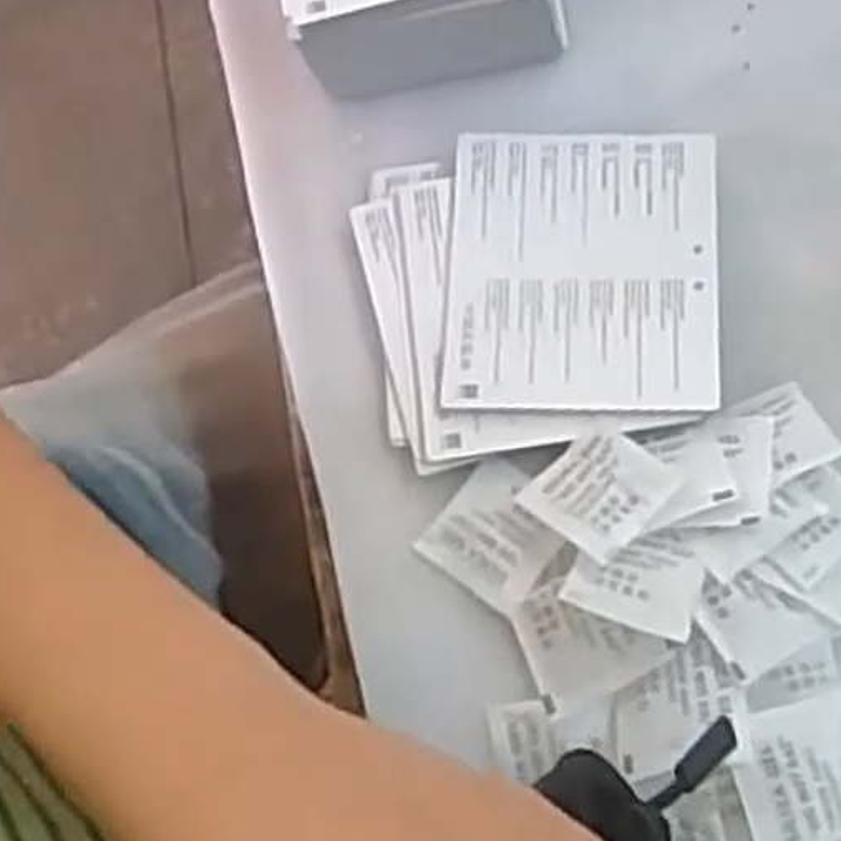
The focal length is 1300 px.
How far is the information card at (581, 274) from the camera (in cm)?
43.6
